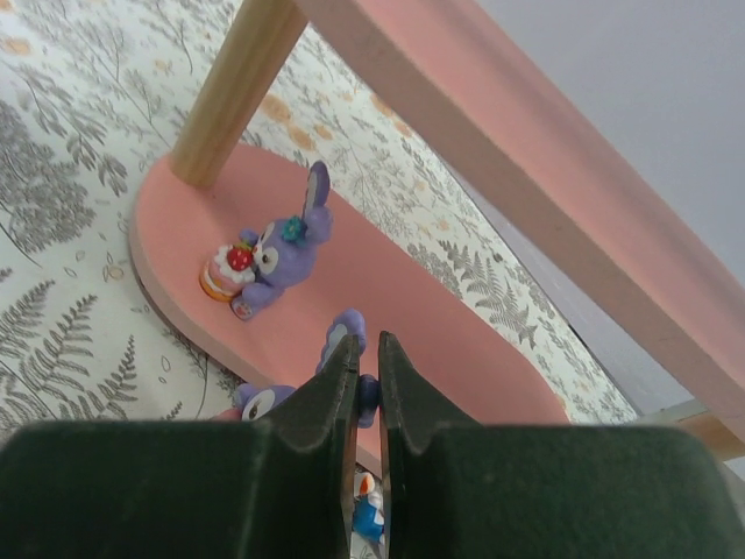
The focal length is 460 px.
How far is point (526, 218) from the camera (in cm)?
14.6
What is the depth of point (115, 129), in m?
0.304
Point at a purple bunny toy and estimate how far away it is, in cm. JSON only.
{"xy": [285, 249], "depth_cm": 22.4}
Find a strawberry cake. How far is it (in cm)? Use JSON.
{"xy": [228, 273], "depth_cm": 23.3}
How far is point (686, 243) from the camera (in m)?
0.255
